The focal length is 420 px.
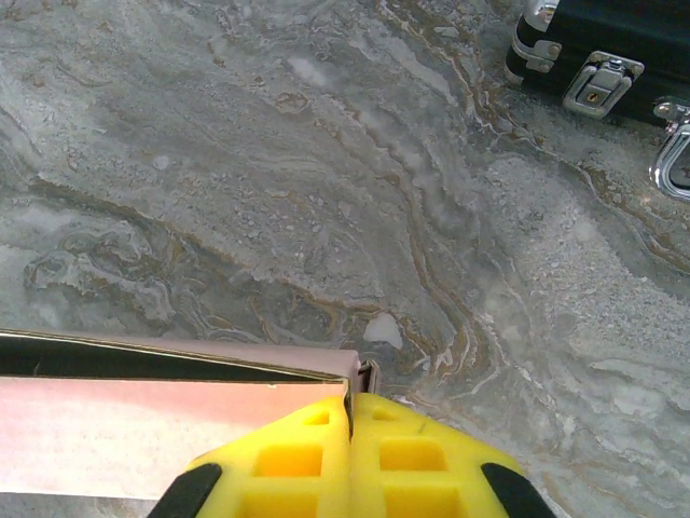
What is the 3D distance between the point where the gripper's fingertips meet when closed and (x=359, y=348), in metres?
0.14

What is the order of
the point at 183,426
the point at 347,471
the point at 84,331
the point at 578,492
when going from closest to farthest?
the point at 347,471
the point at 183,426
the point at 578,492
the point at 84,331

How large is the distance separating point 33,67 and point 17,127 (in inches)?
1.97

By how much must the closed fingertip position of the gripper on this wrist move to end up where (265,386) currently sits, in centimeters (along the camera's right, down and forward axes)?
(-2.0, -0.5, 0.7)

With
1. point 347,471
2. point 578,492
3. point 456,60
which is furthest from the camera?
point 456,60

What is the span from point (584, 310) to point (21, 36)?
0.43 metres

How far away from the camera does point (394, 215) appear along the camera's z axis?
0.25m

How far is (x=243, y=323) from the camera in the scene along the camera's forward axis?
0.24 m

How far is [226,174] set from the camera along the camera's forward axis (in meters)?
0.27

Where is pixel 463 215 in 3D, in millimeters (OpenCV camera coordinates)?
(68, -26, 247)

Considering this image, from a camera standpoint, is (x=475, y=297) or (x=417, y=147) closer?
(x=475, y=297)

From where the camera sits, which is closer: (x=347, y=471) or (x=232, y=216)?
(x=347, y=471)

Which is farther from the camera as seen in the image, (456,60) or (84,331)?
(456,60)

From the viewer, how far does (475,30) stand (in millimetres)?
280

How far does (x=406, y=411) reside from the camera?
8.2 cm

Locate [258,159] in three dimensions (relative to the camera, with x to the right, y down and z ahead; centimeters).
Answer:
(-5.6, -6.4, 26.8)

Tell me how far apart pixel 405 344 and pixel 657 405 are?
12.9cm

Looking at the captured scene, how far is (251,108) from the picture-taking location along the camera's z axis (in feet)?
0.92

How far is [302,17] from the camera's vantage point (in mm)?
295

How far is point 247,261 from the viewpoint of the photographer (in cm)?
25.1

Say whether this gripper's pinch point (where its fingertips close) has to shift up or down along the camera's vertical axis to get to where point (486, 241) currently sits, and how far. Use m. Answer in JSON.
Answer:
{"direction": "up", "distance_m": 0.046}

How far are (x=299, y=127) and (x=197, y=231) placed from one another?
92mm

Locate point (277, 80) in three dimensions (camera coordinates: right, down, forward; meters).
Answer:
(-0.046, -0.121, 0.283)

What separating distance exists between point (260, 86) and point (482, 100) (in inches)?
5.75

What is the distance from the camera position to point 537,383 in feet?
0.72

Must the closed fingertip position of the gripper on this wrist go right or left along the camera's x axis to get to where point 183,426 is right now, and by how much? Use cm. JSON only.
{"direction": "left", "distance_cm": 4.3}

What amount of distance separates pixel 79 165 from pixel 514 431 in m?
0.31
